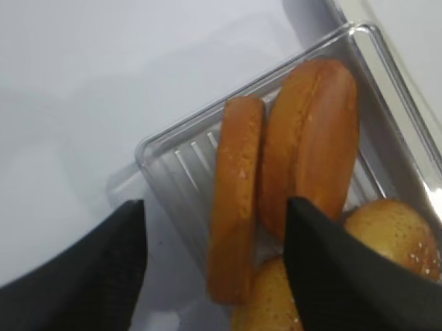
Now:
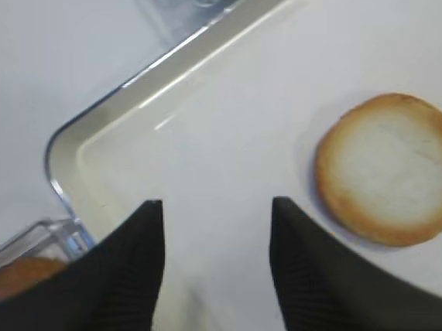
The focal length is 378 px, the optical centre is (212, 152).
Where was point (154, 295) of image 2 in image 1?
on the gripper
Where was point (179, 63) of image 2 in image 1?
out of view
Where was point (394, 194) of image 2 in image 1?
out of view
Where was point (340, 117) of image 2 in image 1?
out of view
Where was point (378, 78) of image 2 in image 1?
out of view
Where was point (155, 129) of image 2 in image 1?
out of view
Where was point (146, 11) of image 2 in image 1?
out of view
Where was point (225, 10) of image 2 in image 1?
out of view
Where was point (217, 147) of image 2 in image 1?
out of view
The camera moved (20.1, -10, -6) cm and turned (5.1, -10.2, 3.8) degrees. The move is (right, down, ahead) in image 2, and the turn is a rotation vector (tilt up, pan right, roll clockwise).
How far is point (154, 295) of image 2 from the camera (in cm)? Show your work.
In image 1: it moves with the camera, so can't triangulate
Depth by eye ≈ 10.8 cm
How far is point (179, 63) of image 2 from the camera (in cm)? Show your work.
In image 1: out of view, so can't triangulate
Depth by eye ≈ 26.5 cm
